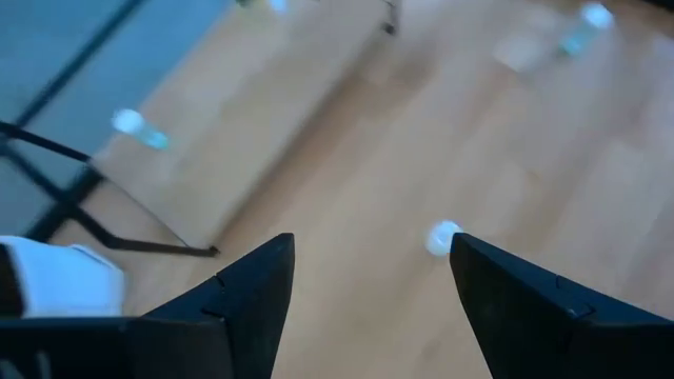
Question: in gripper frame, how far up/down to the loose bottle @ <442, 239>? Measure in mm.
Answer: down by 113

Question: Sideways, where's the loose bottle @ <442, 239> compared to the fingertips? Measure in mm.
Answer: right by 97

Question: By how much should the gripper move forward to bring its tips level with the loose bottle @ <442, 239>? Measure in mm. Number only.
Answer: 224

